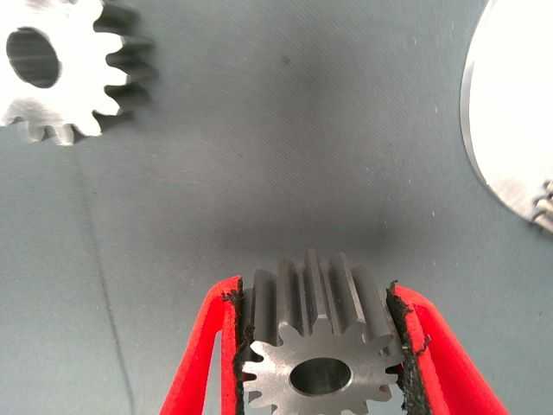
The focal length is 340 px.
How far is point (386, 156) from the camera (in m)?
0.143
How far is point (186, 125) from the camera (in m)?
0.134
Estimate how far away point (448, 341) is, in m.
0.072
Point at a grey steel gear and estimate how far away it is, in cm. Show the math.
Position in the image: (325, 345)
Endpoints: (245, 332), (396, 332)
Size in the image = 396 - 245 = 151 px
True size ~ 3.5 cm
Distance = focal length * true size / size in the image = 340 * 3.5 / 151 = 7.9 cm
